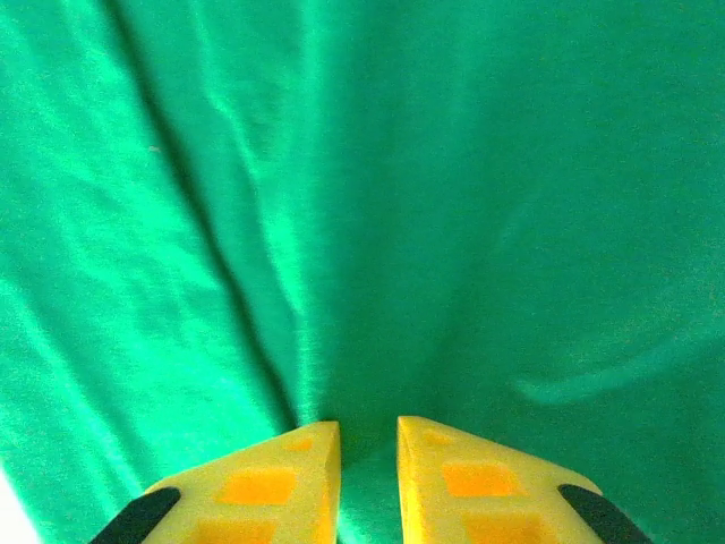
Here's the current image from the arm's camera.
<question>Give the depth of the surface at (350, 62) relative to the camera. Round it. Reply in plain English.</question>
<answer>The surface at (350, 62) sits about 8 centimeters away.</answer>
<question>Tell me which of the surface at (272, 392) and the surface at (262, 523) is more distant from the lens. Reply in plain English.</question>
<answer>The surface at (272, 392) is farther.</answer>
<question>Quick check: how far is the surface at (500, 419) from the surface at (272, 392)? Round it. Reply in plain English.</question>
<answer>Best guess: 6 centimeters.</answer>
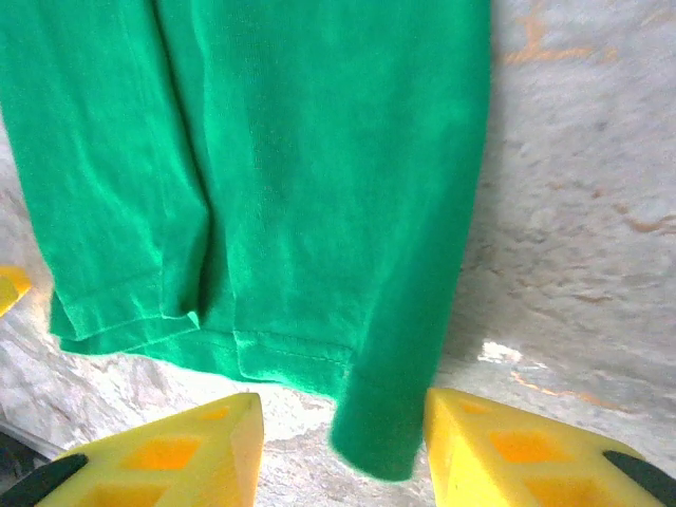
<question>Give the depth of the surface at (288, 472) relative to the camera. Round it. Reply in plain English.</question>
<answer>The surface at (288, 472) sits about 17 centimeters away.</answer>
<question>Tell me which of the surface at (430, 162) and the surface at (217, 69) is more distant from the lens. Reply in plain English.</question>
<answer>The surface at (217, 69) is farther.</answer>
<question>Quick check: how far is the surface at (551, 436) from the surface at (52, 150)? Round it. Reply in plain English.</question>
<answer>Best guess: 24 centimeters.</answer>
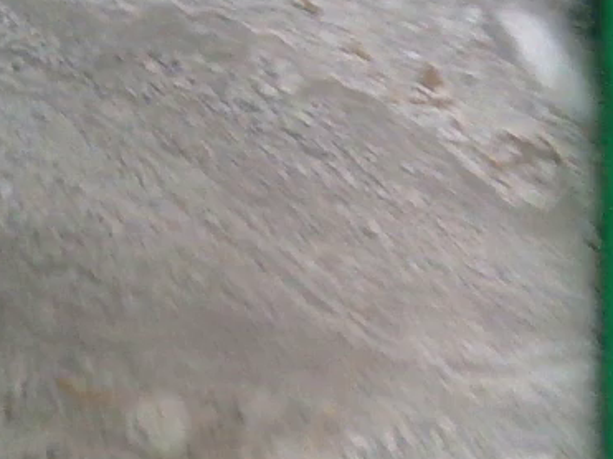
<question>Give the depth of the surface at (20, 245) relative to the camera. Round it. Reply in plain English.</question>
<answer>The surface at (20, 245) sits about 10 centimeters away.</answer>
<question>Quick check: how far is the surface at (172, 359) from the surface at (468, 225)? Round it. Reply in plain English.</question>
<answer>Best guess: 7 centimeters.</answer>
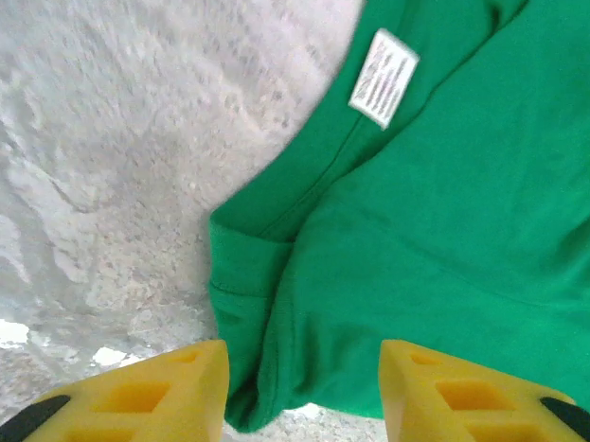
<question>Give the depth of the surface at (560, 51) relative to the camera. Round it. Reply in plain English.</question>
<answer>The surface at (560, 51) sits about 18 centimeters away.</answer>
<question>Quick check: how far is the surface at (72, 331) from the surface at (558, 70)? Round it. Reply in plain English.</question>
<answer>Best guess: 24 centimeters.</answer>
